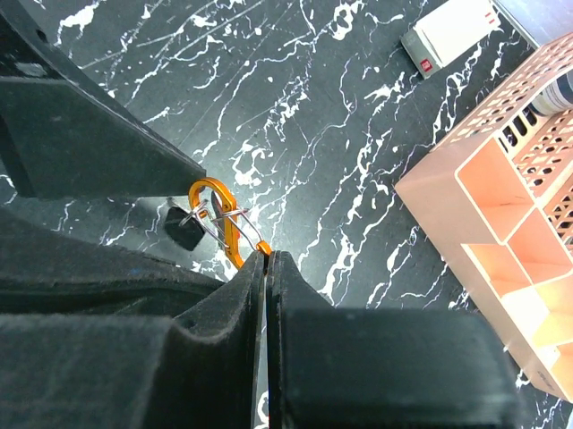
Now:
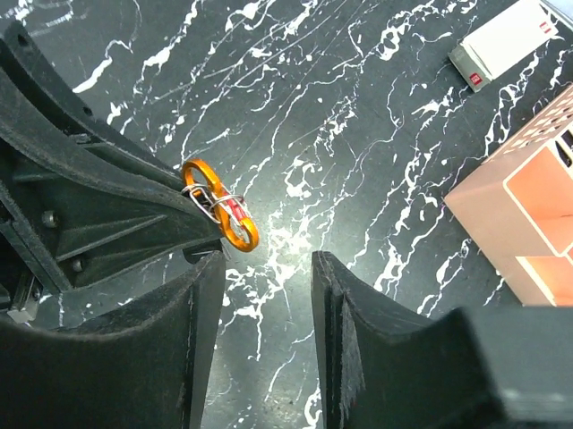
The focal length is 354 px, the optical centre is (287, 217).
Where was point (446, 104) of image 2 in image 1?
[397, 89]
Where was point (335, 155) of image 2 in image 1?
[286, 140]
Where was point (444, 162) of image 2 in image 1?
[395, 149]
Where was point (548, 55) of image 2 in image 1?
[489, 46]
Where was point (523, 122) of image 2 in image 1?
[467, 111]
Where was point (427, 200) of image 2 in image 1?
[378, 188]
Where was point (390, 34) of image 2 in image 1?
[344, 12]
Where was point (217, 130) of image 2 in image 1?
[154, 109]
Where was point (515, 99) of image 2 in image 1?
[460, 88]
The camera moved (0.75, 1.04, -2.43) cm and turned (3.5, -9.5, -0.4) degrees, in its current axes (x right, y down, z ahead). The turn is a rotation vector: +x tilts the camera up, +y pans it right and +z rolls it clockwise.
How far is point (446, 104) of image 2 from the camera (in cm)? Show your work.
Match in image 1: (397, 89)
Lens distortion: small
With the camera's turn undone = (397, 89) rotated by (-3.5, 9.5, 0.4) degrees = (463, 106)
Parallax in x = 463 − 446 = 17 px
Pixels from centre = 463 − 287 = 176 px
Depth = (focal length × move right − pixels from centre × move ahead) ÷ parallax = (354 × 0.75 − 176 × (-2.43)) ÷ 17 = (265.5 − (-427.68)) ÷ 17 = 693.18 ÷ 17 = 40.8 cm
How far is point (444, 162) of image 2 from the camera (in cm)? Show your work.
Match in image 1: (395, 149)
Lens distortion: small
With the camera's turn undone = (395, 149) rotated by (-3.5, 9.5, 0.4) degrees = (462, 168)
Parallax in x = 462 − 444 = 18 px
Pixels from centre = 462 − 287 = 175 px
Depth = (focal length × move right − pixels from centre × move ahead) ÷ parallax = (354 × 0.75 − 175 × (-2.43)) ÷ 18 = (265.5 − (-425.25)) ÷ 18 = 690.75 ÷ 18 = 38.4 cm
